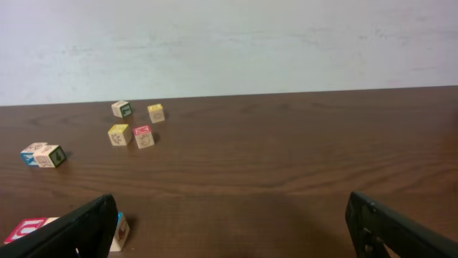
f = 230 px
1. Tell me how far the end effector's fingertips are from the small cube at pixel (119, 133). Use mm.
395 millimetres.
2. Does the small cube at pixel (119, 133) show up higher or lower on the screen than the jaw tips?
Higher.
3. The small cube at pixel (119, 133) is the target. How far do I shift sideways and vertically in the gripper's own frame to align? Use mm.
Left by 203 millimetres, then down by 119 millimetres.
